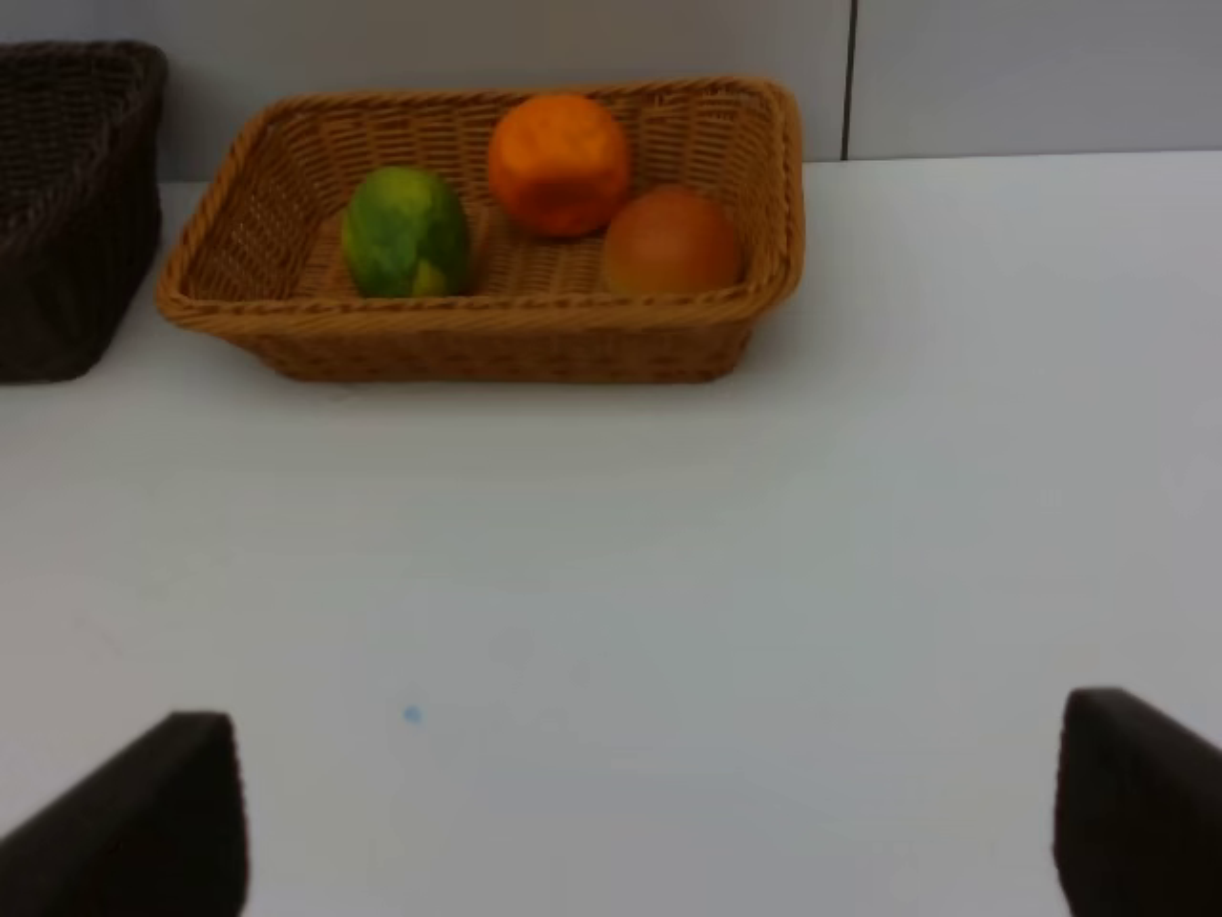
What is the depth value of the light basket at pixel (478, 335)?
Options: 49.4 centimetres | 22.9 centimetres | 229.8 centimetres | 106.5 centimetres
49.4 centimetres
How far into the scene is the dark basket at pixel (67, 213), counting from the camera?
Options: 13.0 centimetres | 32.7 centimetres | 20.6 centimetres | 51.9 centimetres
51.9 centimetres
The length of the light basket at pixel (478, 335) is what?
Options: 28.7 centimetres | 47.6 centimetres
28.7 centimetres
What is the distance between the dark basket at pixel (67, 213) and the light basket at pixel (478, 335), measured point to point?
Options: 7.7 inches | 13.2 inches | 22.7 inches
7.7 inches
